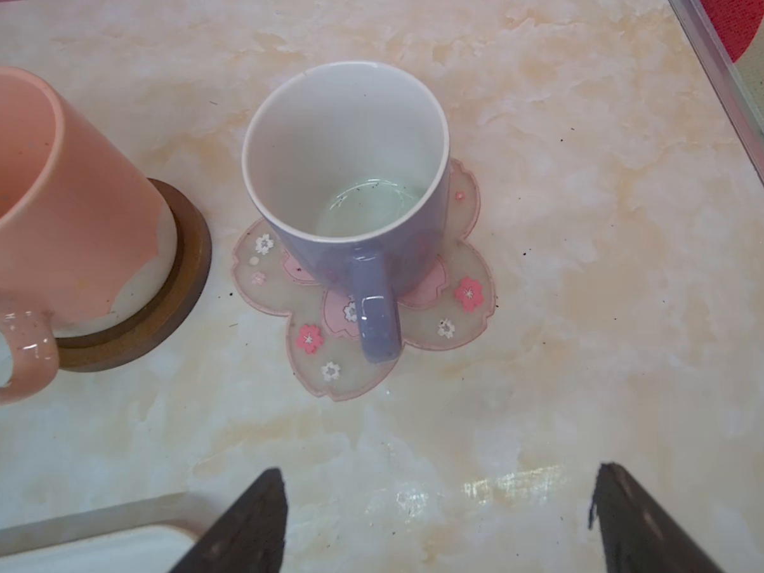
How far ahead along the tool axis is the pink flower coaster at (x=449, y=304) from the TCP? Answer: Around 14 centimeters forward.
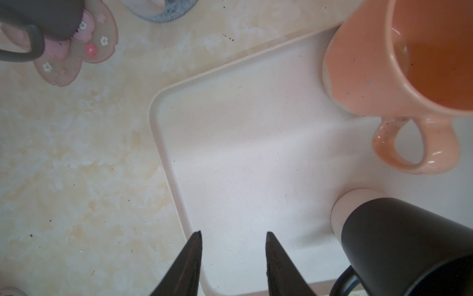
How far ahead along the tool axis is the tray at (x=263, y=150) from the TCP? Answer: Around 11 centimeters forward.
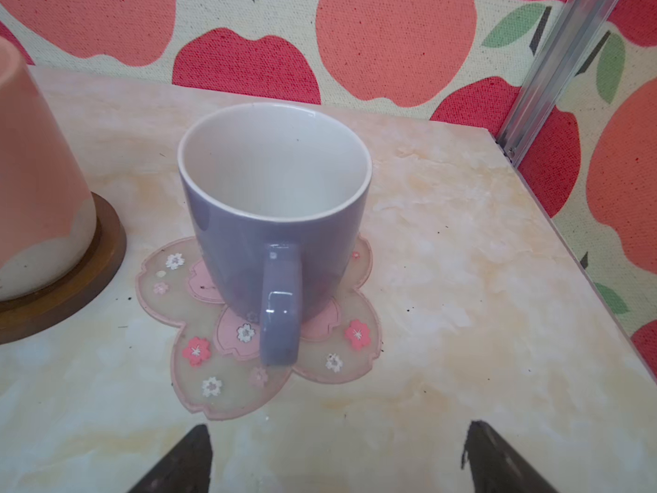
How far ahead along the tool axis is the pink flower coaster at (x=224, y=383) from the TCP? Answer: Around 6 centimeters forward.
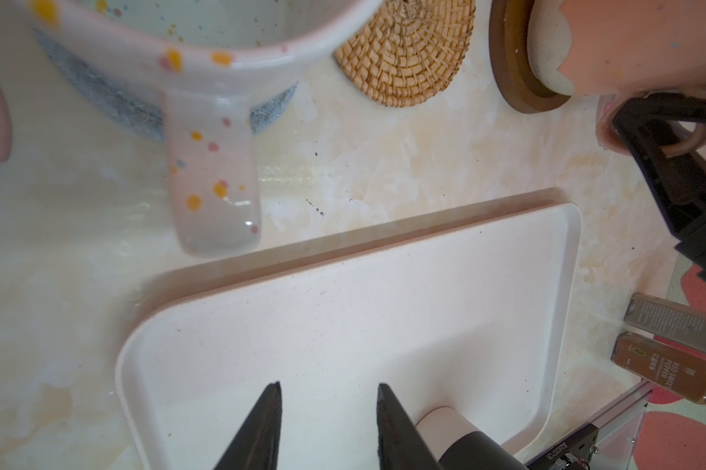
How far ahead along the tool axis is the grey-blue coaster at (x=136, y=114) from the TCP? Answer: Around 6 centimeters forward.
